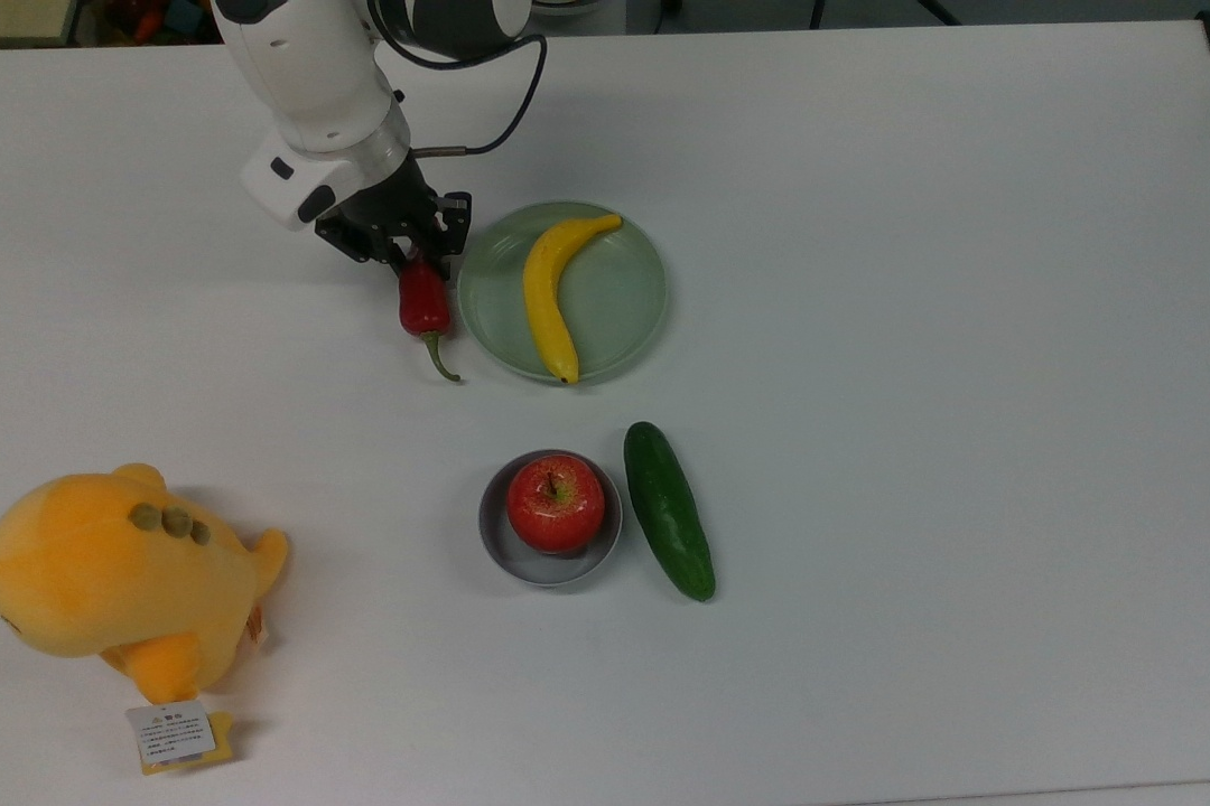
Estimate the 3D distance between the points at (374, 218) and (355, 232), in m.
0.10
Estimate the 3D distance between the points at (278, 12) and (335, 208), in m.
0.26
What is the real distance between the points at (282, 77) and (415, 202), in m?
0.18
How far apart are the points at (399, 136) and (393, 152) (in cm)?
1.4
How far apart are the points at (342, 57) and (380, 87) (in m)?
0.06
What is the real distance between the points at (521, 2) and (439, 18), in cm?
5.8
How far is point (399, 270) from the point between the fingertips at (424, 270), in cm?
2.7
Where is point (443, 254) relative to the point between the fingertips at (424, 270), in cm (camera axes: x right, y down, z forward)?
2.5, -0.9, -3.6
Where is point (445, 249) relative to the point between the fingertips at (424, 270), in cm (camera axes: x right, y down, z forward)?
2.9, -1.3, -4.4
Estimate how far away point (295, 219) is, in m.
0.74
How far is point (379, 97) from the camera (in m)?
0.72
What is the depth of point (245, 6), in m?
0.61
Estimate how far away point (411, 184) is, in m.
0.80
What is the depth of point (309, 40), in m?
0.63
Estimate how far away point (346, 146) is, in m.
0.72
